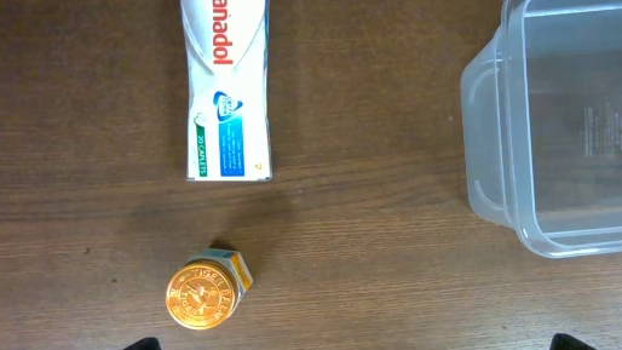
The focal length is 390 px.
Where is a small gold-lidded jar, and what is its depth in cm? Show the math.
Pixel: (208, 285)
Edge pixels: (185, 265), (234, 311)
Size in the image = sqrt((234 - 185)^2 + (311 - 265)^2) = 67 px
Actual size ≈ 3.7 cm
Distance from the camera = focal length * actual size / size in the image = 390 * 3.7 / 67 = 21.5 cm
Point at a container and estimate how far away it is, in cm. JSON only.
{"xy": [604, 80], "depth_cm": 28.5}
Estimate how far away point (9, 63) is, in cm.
25.1
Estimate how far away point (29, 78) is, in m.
0.253
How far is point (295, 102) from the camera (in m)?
0.269
